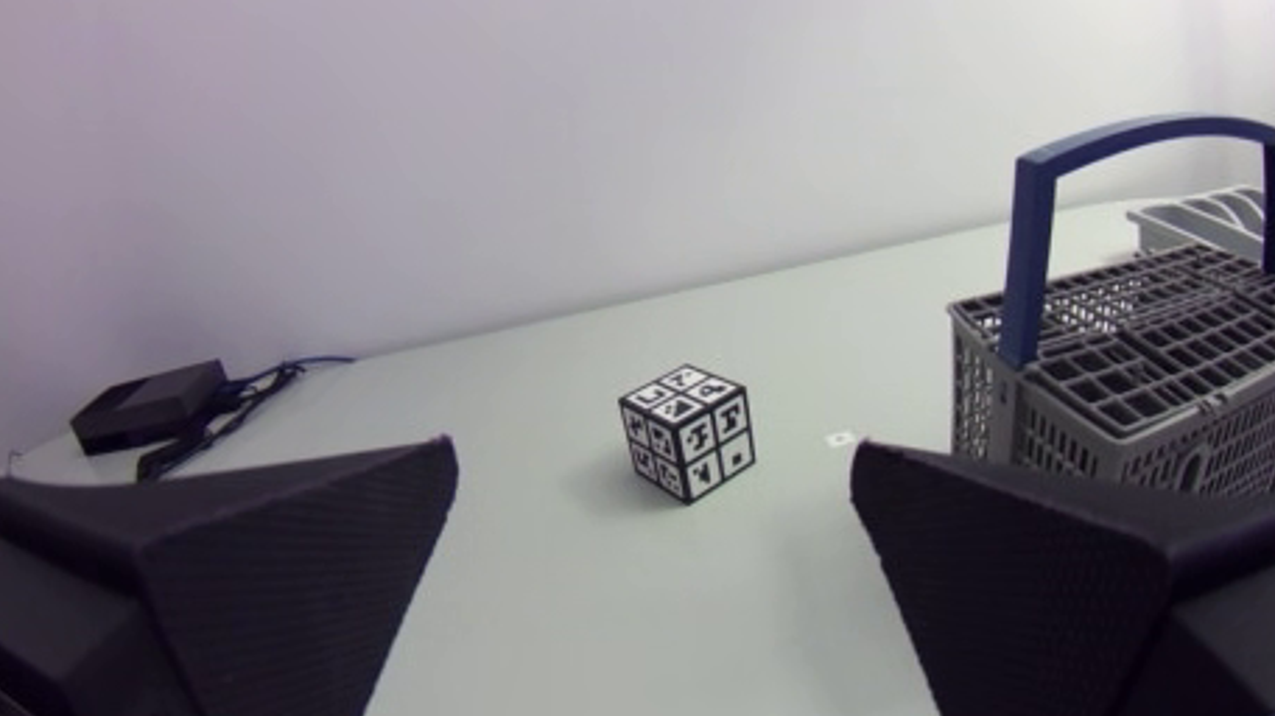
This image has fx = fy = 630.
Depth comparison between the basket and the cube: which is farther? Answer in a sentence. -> The farther one is the cube.
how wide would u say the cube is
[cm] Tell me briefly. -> 8.6 centimetres
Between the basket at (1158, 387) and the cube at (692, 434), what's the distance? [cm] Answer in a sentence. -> The distance is about 26.2 centimetres.
